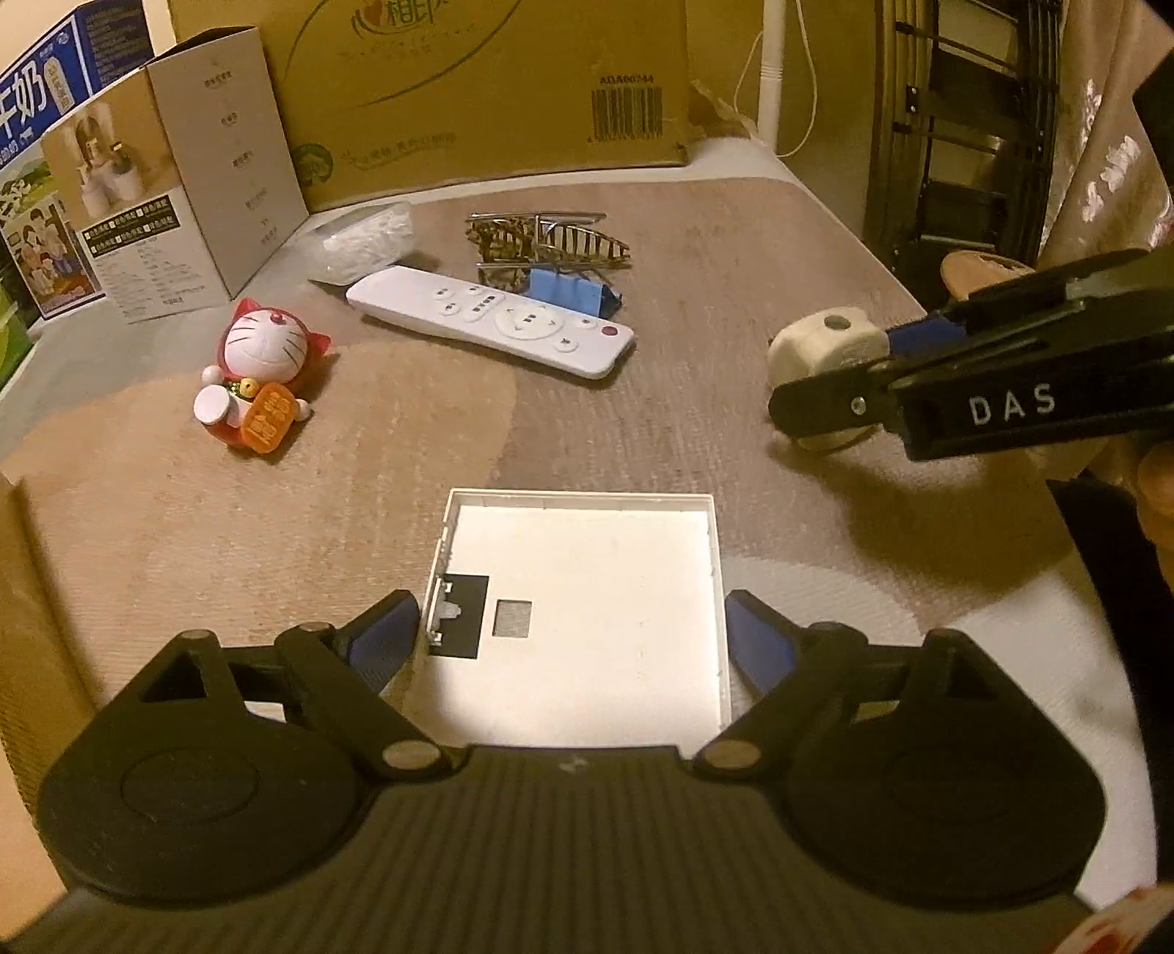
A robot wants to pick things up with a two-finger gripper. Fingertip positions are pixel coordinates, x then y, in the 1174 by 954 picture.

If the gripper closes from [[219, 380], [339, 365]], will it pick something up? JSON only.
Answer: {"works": true}

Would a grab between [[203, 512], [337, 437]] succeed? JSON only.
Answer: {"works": false, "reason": "misses"}

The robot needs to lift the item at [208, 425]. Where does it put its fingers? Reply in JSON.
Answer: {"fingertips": [[200, 444], [324, 386]]}

